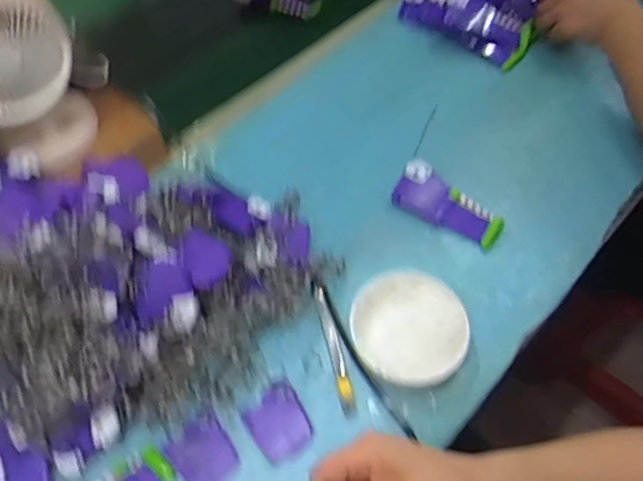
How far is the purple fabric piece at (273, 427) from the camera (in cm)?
47.4
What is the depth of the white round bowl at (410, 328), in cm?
50.4
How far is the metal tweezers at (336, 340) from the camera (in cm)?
50.3
